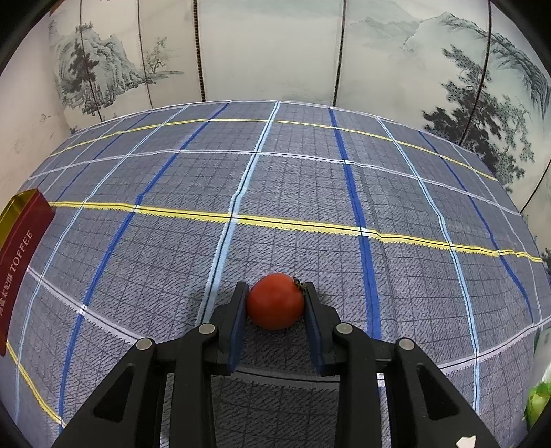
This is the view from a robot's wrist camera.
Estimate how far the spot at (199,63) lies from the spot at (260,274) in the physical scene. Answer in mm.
817 mm
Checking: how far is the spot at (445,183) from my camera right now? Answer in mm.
218 mm
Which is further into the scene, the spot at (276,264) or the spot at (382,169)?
the spot at (382,169)
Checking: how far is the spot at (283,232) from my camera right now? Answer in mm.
158 mm
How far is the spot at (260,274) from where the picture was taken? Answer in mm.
136 mm
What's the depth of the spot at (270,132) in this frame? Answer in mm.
271 mm
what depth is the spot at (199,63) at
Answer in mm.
554 mm
